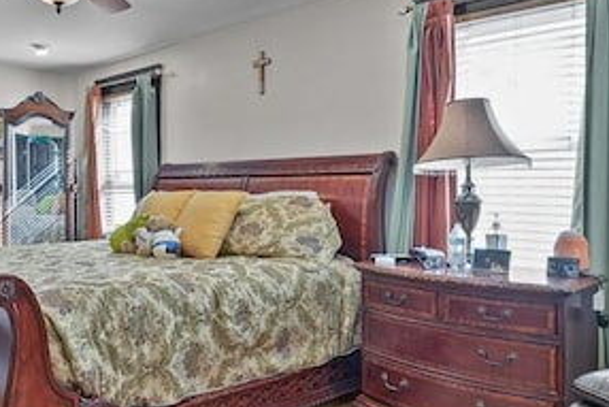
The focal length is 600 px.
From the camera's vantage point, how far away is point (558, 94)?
3.33 m

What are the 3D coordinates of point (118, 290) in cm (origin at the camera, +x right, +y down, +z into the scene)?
(-74, 35, 226)

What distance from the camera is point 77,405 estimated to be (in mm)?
2039

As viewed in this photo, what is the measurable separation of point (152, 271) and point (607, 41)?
229cm

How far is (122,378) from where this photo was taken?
7.25ft

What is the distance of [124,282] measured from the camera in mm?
2343

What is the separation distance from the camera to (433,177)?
11.8 ft

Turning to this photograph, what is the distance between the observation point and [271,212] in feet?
11.7

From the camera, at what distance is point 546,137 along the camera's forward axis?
3.35m

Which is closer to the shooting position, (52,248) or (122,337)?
(122,337)

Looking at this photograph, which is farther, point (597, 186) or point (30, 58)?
point (30, 58)

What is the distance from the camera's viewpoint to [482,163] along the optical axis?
3012mm

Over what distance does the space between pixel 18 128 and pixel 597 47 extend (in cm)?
473

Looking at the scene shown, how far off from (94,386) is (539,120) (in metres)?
2.54

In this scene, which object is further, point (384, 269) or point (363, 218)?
point (363, 218)

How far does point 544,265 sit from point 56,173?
14.5ft

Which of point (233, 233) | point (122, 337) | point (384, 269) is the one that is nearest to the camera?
point (122, 337)

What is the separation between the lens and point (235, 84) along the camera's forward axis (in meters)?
4.67

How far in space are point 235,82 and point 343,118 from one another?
108cm

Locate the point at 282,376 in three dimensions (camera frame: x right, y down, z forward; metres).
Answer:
(-0.13, 0.83, 2.94)

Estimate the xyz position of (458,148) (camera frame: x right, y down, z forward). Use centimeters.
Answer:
(64, -25, 291)

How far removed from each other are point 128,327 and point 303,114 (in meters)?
2.37

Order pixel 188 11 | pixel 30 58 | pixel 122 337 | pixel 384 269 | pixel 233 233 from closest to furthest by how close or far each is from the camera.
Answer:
pixel 122 337 < pixel 384 269 < pixel 233 233 < pixel 188 11 < pixel 30 58
